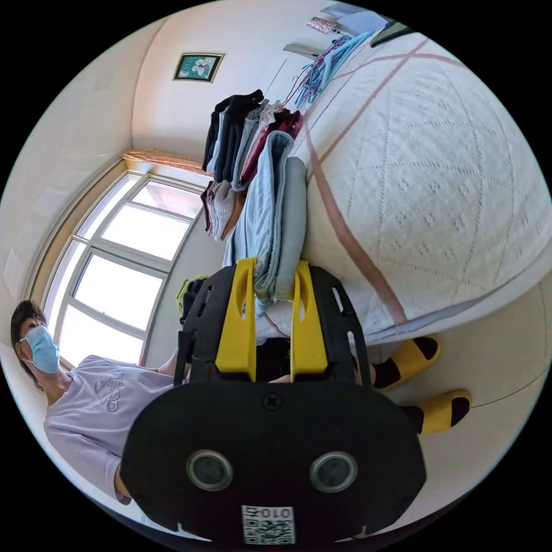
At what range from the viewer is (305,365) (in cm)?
6.1

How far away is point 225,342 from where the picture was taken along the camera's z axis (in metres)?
0.07

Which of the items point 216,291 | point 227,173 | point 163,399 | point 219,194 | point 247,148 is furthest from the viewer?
point 219,194

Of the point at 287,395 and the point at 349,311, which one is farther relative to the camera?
the point at 349,311

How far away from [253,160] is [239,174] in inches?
3.45

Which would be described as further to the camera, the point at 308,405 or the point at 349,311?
the point at 349,311

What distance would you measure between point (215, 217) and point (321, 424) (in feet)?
3.21

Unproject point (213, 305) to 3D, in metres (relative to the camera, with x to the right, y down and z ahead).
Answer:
(-0.035, 0.012, 0.084)

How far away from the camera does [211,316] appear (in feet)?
0.26

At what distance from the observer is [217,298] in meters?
0.09

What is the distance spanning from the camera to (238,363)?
0.202 feet

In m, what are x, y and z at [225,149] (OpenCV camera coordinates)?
(-0.190, -0.490, 0.455)

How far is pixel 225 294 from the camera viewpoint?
0.295 feet

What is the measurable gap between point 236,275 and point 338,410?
9.1cm

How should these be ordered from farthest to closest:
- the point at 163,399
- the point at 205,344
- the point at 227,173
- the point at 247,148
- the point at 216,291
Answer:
1. the point at 227,173
2. the point at 247,148
3. the point at 216,291
4. the point at 205,344
5. the point at 163,399

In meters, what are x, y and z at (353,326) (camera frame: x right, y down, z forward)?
(0.039, 0.022, 0.075)

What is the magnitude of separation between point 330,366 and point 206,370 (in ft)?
0.17

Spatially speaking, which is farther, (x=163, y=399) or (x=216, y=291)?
(x=216, y=291)

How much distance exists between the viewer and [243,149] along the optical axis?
45.0 centimetres

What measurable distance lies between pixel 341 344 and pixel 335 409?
31 mm

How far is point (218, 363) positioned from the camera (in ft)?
0.20

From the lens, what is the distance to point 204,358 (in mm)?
62
